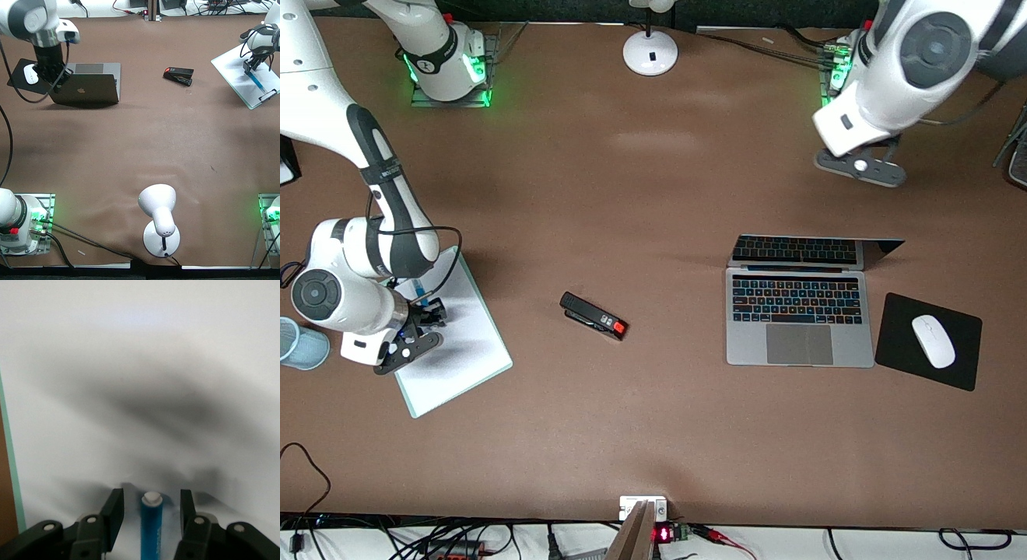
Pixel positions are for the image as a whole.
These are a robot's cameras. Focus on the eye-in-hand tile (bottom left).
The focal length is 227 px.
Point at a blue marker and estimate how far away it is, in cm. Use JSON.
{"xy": [152, 528], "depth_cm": 16.1}
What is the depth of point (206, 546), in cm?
9.1
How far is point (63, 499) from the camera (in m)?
0.177
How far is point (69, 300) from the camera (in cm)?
14.6
